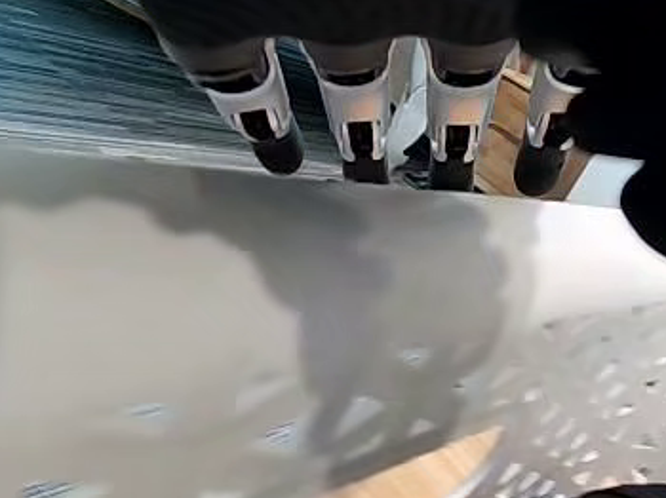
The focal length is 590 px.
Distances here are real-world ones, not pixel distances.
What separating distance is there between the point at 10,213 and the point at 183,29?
0.038 m

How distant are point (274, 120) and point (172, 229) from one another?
4.1 cm

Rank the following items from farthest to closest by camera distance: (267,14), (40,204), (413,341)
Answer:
(413,341) → (40,204) → (267,14)

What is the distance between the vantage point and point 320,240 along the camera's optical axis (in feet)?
0.386

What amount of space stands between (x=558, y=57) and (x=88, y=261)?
0.074m

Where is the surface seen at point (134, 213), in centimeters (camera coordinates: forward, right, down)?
(10.2, -3.1, -0.5)

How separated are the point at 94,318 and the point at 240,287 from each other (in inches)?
0.91

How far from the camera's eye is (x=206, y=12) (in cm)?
7.6

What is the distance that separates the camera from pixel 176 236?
0.104 metres

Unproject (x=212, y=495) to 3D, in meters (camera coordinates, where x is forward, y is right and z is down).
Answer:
(0.097, -0.019, 0.039)

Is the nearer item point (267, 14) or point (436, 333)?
point (267, 14)

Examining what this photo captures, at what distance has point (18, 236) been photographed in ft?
0.311

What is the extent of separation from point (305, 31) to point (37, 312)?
5.6cm

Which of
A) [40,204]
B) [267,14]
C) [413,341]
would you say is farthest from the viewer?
[413,341]

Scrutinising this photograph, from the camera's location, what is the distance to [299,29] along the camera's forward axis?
0.252ft

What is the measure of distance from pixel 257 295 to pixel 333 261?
0.057 ft

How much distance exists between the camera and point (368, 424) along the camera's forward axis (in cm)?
11.5

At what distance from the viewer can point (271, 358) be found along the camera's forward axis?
0.356 feet

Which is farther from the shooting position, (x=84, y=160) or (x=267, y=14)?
(x=84, y=160)

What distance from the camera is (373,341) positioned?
0.121m

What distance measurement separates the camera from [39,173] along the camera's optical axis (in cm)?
9.7

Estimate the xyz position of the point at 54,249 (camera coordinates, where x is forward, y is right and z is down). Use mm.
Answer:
(96, -40, 0)
